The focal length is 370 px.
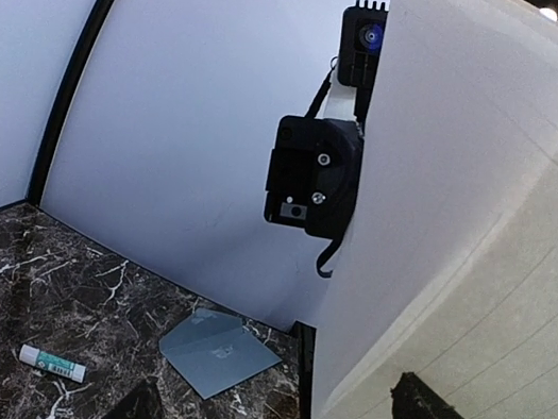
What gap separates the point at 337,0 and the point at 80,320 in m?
0.775

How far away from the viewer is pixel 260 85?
0.727 meters

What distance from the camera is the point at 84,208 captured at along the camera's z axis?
0.804 m

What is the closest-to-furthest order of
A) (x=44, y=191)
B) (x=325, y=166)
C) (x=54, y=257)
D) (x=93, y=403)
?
1. (x=325, y=166)
2. (x=93, y=403)
3. (x=54, y=257)
4. (x=44, y=191)

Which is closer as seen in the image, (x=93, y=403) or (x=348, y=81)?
(x=348, y=81)

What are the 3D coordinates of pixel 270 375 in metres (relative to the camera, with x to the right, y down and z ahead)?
(-0.014, 0.297, 0.606)

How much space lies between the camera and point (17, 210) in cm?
66.7

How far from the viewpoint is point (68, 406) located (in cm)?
34.8

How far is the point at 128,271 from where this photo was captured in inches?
27.62

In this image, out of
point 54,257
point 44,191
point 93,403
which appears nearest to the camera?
point 93,403

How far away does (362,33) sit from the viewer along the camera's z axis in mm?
195

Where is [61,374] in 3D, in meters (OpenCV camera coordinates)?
(-0.276, 0.212, 0.374)

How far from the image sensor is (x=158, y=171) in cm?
77.6

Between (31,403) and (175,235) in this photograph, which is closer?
(31,403)

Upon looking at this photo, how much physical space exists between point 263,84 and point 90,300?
1.752 feet

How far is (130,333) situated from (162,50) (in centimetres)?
57.6

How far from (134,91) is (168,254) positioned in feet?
1.244

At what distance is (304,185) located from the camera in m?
0.223

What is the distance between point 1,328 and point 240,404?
372mm

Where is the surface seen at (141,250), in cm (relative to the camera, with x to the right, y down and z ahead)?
(-32.3, 9.7, 81.8)

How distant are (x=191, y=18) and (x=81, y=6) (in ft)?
0.837

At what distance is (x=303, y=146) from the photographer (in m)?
0.212

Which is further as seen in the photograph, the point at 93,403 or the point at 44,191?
the point at 44,191
